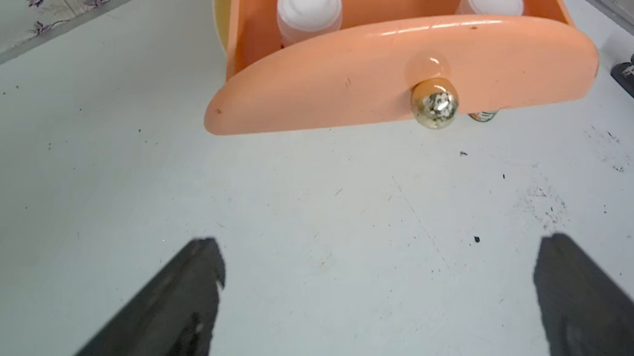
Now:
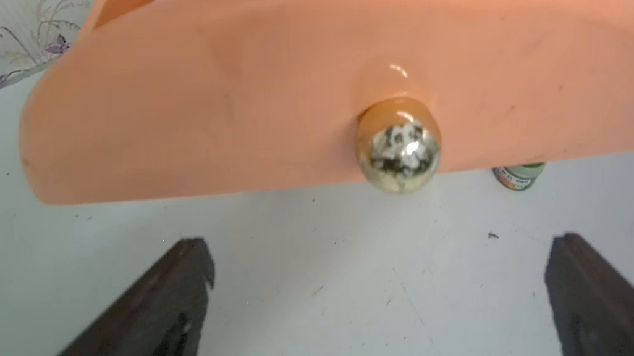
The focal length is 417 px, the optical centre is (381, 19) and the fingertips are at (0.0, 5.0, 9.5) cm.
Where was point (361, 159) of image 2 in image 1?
[415, 111]
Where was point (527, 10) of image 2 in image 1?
[510, 37]
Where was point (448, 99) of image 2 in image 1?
[461, 77]
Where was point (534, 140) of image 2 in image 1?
[507, 98]
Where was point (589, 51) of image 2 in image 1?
[546, 51]
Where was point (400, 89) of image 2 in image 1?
[436, 72]
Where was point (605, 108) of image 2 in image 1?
[551, 78]
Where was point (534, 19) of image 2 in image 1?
[520, 37]
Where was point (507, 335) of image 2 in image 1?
[471, 218]
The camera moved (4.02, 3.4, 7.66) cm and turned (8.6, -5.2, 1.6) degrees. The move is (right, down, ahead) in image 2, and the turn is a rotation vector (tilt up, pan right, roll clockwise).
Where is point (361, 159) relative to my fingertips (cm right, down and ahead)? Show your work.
Match in image 1: (415, 111)
Lens distortion: small
Without the rotation = (415, 111) rotated by (-8.6, 5.2, -1.6) degrees = (460, 179)
Shift in x = 460 - 361 = 99 px
Pixels from centre = 460 - 381 = 79 px
Depth = (focal length * move right - pixels from centre * move ahead) / shift = (417 * 4.02 - 79 * 7.66) / 99 = (1676.34 - 605.14) / 99 = 1071.2 / 99 = 10.8 cm
Right of the camera ≈ -0.5 cm
Down from the camera ≈ 3.5 cm
From the fingertips = (right, down, depth) - fingertips = (-0.5, 3.5, 10.8) - (0.0, 5.0, 9.5) = (-0.5, -1.5, 1.3) cm
Between the fingers? no
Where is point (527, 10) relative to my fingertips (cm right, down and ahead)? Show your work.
Match in image 1: (510, 37)
Lens distortion: small
Without the rotation = (510, 37) rotated by (-8.6, 5.2, -1.6) degrees = (557, 98)
Shift in y = 98 - 10 = 88 px
Pixels from centre = 98 - 19 = 79 px
Depth = (focal length * move down - pixels from centre * move ahead) / shift = (417 * 3.4 - 79 * 7.66) / 88 = (1417.8 - 605.14) / 88 = 812.66 / 88 = 9.2 cm
Right of the camera = (x - centre x) * depth / focal length = (527 - 381) * 9.2 / 417 = 3.2 cm
Down from the camera = (y - centre y) * depth / focal length = (10 - 19) * 9.2 / 417 = -0.2 cm
From the fingertips = (right, down, depth) - fingertips = (3.2, -0.2, 9.2) - (0.0, 5.0, 9.5) = (3.2, -5.2, -0.3) cm
Between the fingers? no
